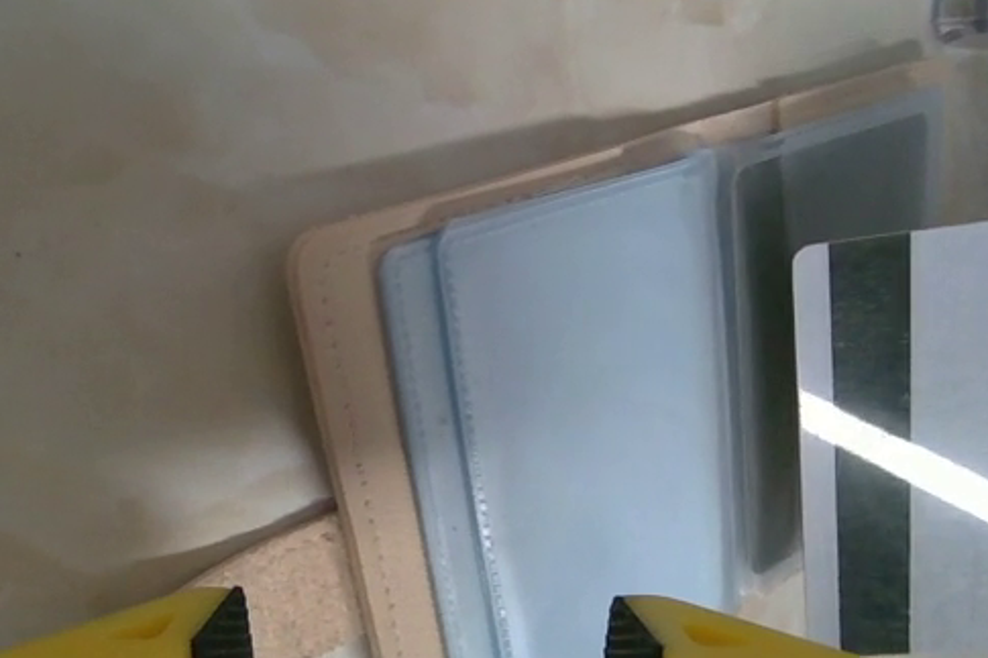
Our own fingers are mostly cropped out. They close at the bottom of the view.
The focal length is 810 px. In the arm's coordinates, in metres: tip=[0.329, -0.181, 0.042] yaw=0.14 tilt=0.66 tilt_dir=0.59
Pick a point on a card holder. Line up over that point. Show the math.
Card holder: at (569, 475)
Going straight down, the gripper lands at: (316, 543)
Offset right in the picture ~ 0.044 m
Offset up in the picture ~ 0.004 m
Picture right, in the arm's axes = (cos(yaw), sin(yaw)) = (cos(0.14), sin(0.14)) = (0.990, 0.140)
Picture up, in the arm's axes = (-sin(yaw), cos(yaw)) = (-0.140, 0.990)
Move = offset right * picture right + offset up * picture up = 0.044 * (0.990, 0.140) + 0.004 * (-0.140, 0.990) = (0.043, 0.010) m
Target = tip + move = (0.329, -0.181) + (0.043, 0.010) = (0.372, -0.171) m
Distance to move = sqrt(0.043**2 + 0.010**2) = 0.044 m
Lined up before moving (within 0.02 m)? 0.044 >= 0.02, so no
